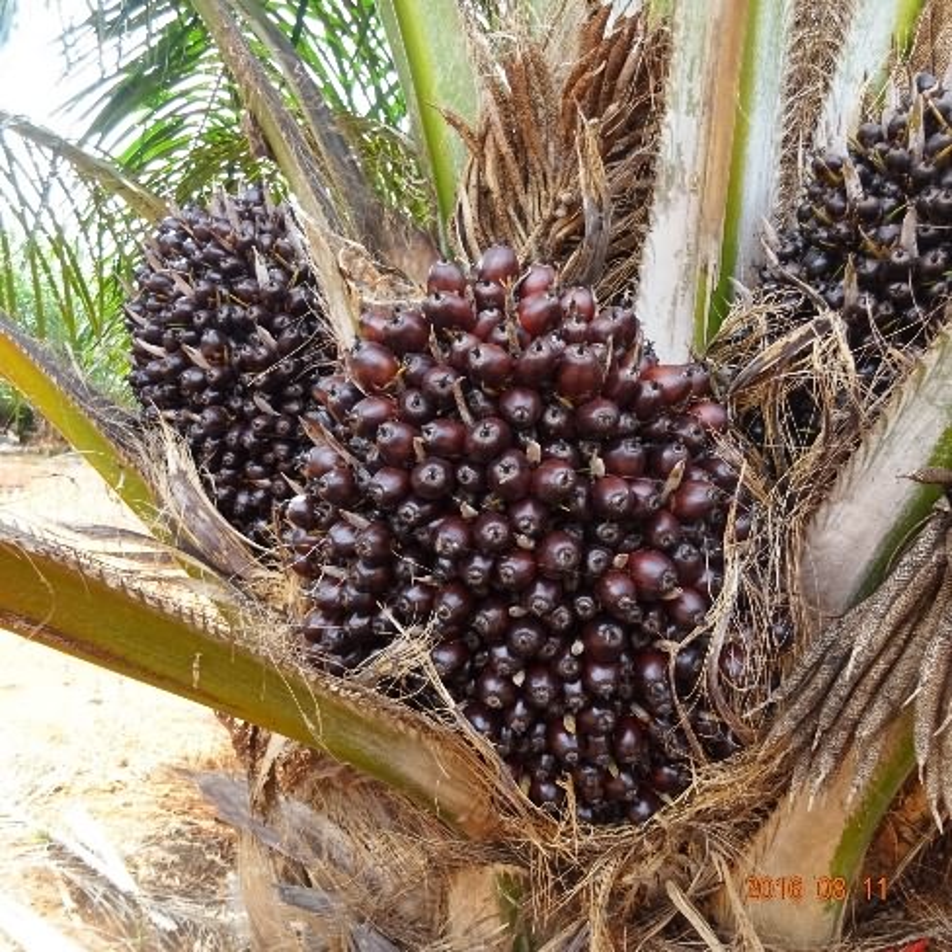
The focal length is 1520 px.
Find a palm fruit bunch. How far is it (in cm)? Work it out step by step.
Position in the image: (525, 527)
Opposite edges: (432, 270), (646, 816)
Size in pixels = sqrt((646 - 432)**2 + (816 - 270)**2) = 586 px
Actual size ~ 37.3 cm
Distance = focal length * actual size / size in pixels = 1520 * 37.3 / 586 = 96.8 cm
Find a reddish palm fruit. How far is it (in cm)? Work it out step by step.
Position in the image: (652, 681)
Opposite edges: (644, 648), (662, 714)
Size in pixels = sqrt((662 - 644)**2 + (714 - 648)**2) = 68 px
Actual size ~ 4.3 cm
Distance = focal length * actual size / size in pixels = 1520 * 4.3 / 68 = 96.1 cm
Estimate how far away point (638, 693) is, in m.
0.977
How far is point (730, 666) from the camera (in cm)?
97.7
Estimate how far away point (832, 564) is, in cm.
102.0
